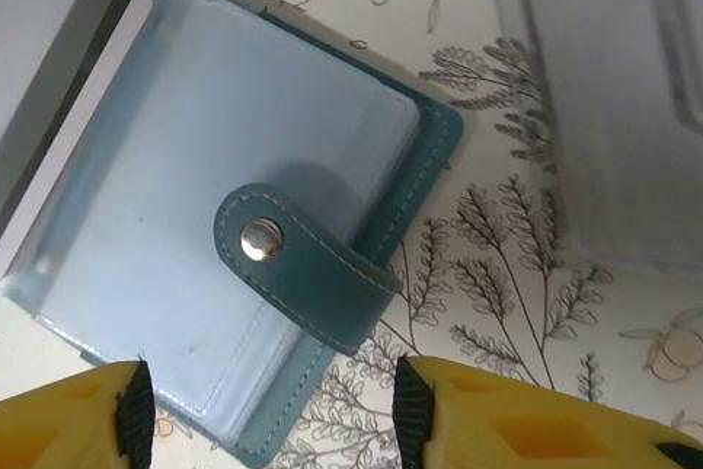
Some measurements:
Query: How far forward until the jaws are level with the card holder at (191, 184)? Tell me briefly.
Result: Something like 63 mm.
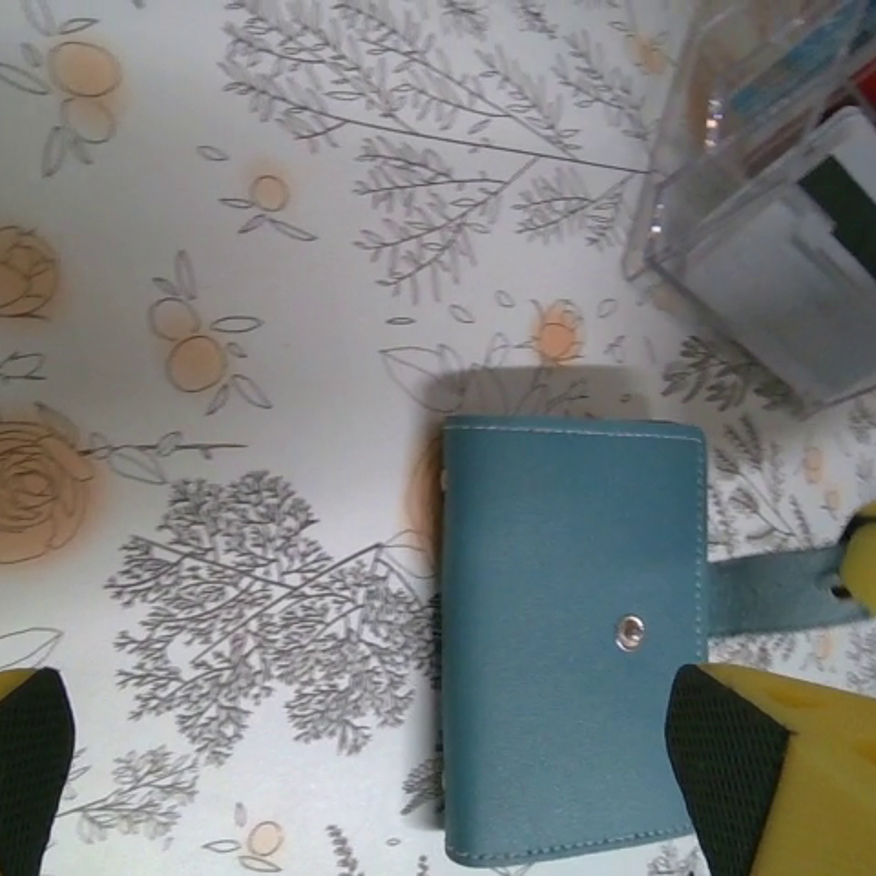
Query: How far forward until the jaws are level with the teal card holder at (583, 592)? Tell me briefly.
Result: Something like 70 mm.
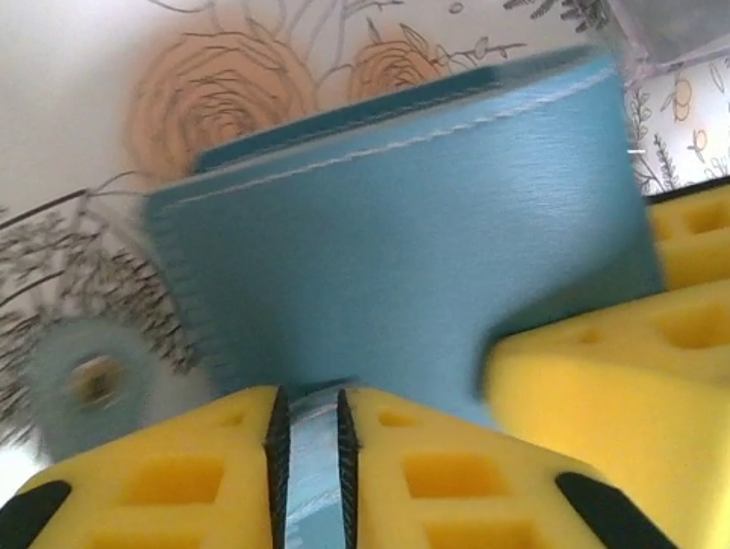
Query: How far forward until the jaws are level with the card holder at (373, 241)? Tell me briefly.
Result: Something like 8 mm.
